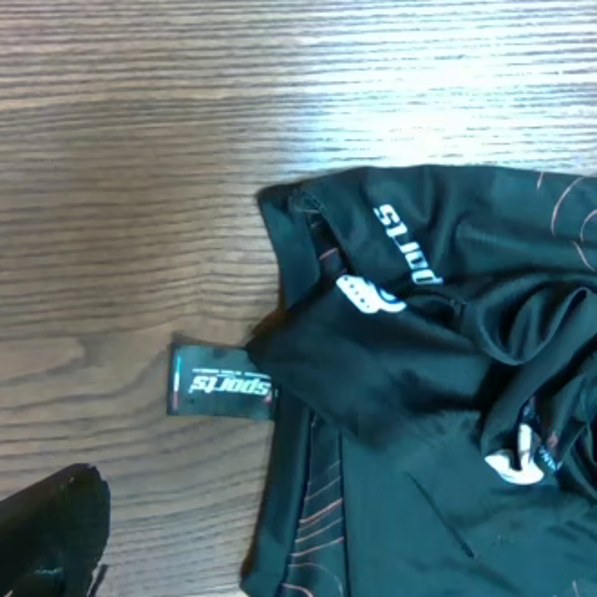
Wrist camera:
Give me the range from the camera to the small dark tag. Measure in cm.
About 24.5 cm.
Please work out how wide the small dark tag is. Measure in cm.
I'd estimate 2.9 cm.
The small dark tag — real length, in cm?
About 4.1 cm, I think.
